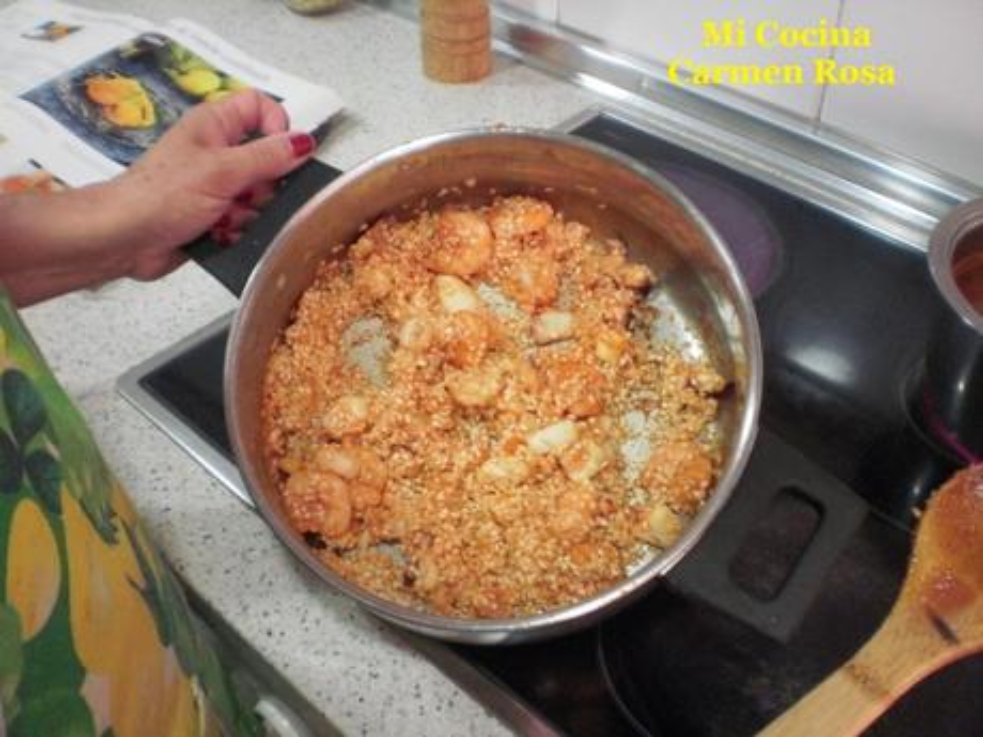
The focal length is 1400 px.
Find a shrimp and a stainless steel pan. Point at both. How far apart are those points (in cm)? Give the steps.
Shrimp: pixel (680, 475), depth ~ 62.9 cm
Stainless steel pan: pixel (584, 199), depth ~ 72.0 cm
Difference in the image plane ~ 14.0 cm
Depth difference = 72.0 - 62.9 = 9.1 cm
Straight-line distance = sqrt(difference in the image plane**2 + depth difference**2) = sqrt(14.0**2 + 9.1**2) = 16.7 cm
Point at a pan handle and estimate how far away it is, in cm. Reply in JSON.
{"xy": [772, 541], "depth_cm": 60.9}
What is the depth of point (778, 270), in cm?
72.4
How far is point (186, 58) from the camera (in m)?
0.858
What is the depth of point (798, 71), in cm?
75.2
